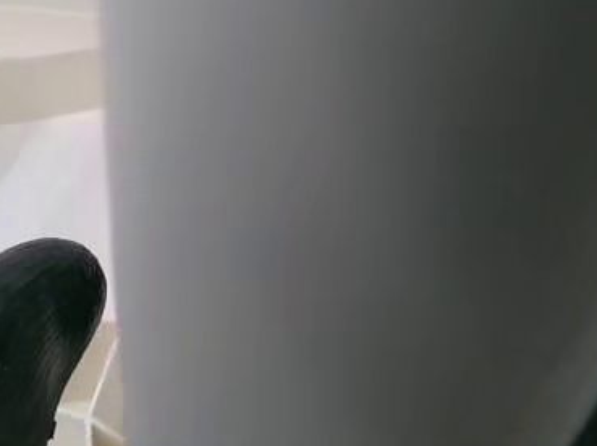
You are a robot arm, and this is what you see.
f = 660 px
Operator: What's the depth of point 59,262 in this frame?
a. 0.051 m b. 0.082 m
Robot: b. 0.082 m
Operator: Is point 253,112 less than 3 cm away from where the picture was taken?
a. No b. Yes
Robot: a. No
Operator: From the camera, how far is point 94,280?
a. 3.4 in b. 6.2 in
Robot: a. 3.4 in
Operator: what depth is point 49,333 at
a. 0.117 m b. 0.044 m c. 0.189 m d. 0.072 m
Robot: d. 0.072 m
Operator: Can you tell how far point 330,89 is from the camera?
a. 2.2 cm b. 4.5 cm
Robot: b. 4.5 cm
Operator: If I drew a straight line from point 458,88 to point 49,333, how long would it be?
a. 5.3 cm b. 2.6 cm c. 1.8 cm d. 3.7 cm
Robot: a. 5.3 cm
